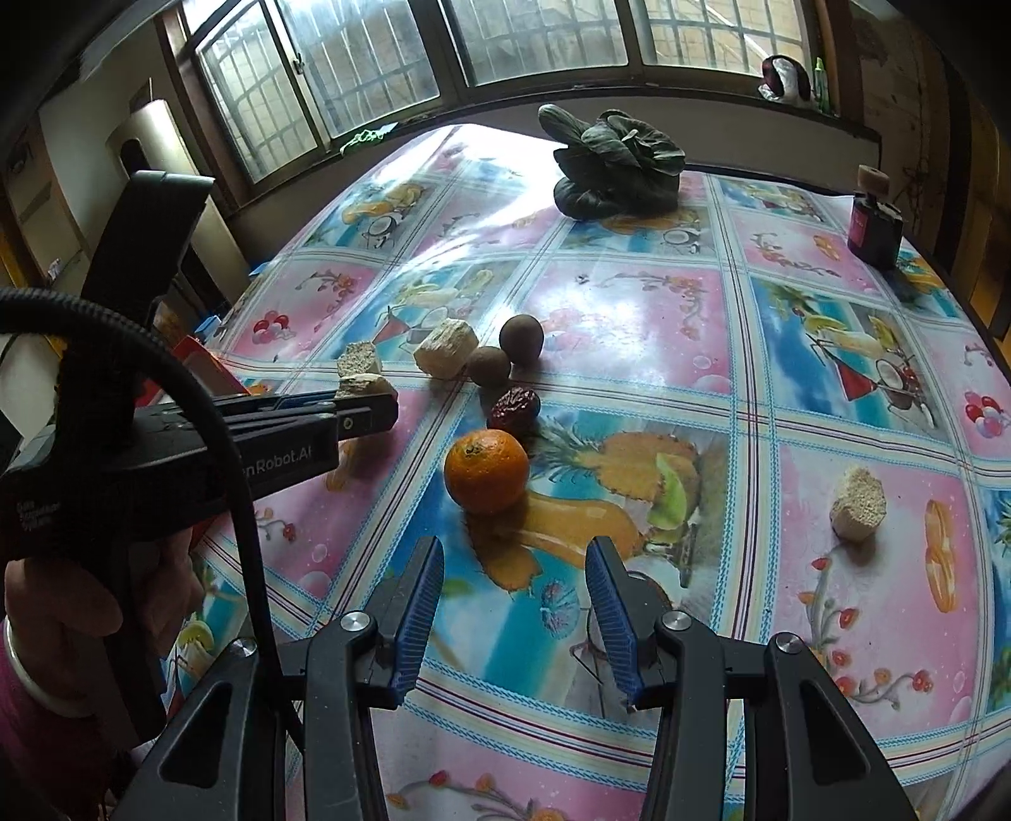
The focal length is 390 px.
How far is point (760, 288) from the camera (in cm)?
20.6
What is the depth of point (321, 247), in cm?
34.7
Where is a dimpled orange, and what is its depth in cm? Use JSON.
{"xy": [485, 471], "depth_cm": 14.1}
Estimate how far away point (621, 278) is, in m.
0.238
